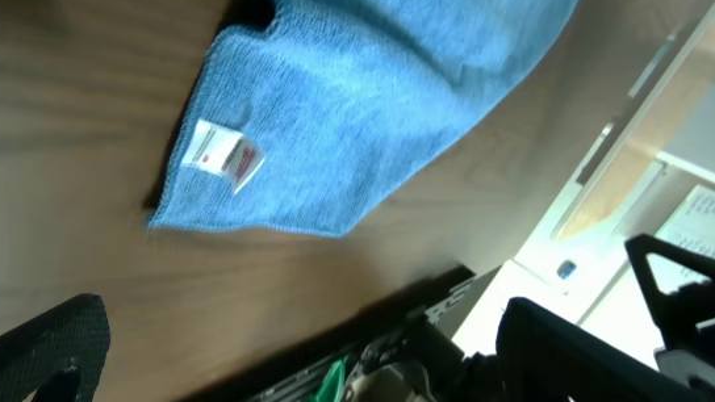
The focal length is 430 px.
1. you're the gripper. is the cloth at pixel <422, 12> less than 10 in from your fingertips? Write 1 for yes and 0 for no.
1
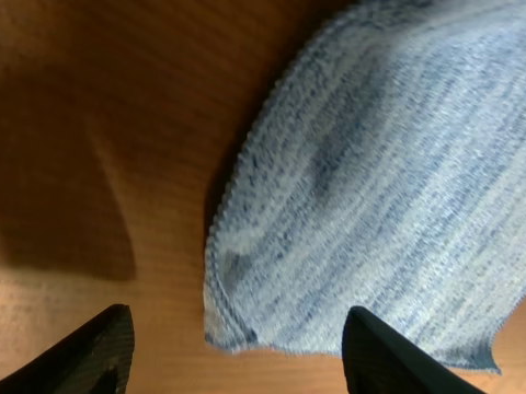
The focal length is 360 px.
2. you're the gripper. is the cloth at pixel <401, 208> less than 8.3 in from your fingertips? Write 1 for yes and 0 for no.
1
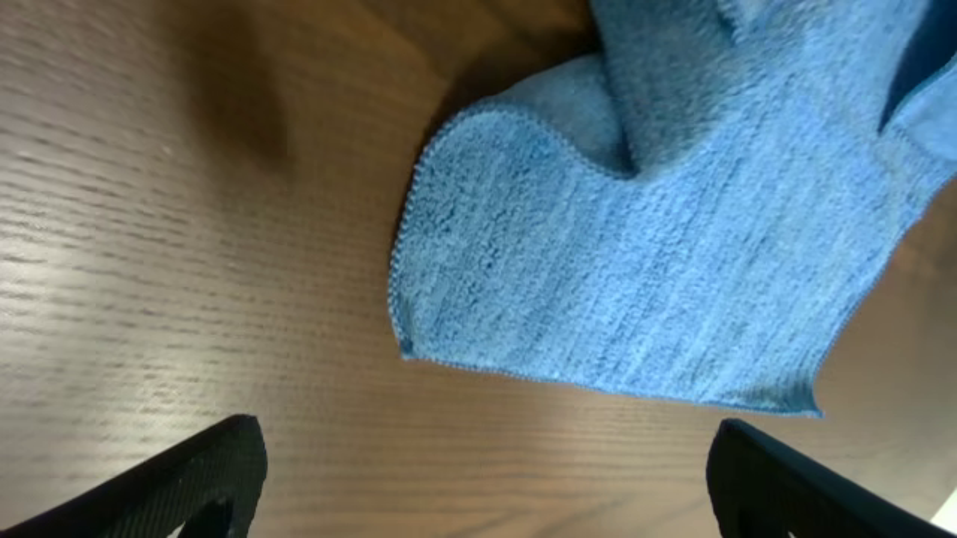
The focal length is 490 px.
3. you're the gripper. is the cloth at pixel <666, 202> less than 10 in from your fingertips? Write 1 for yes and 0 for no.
1
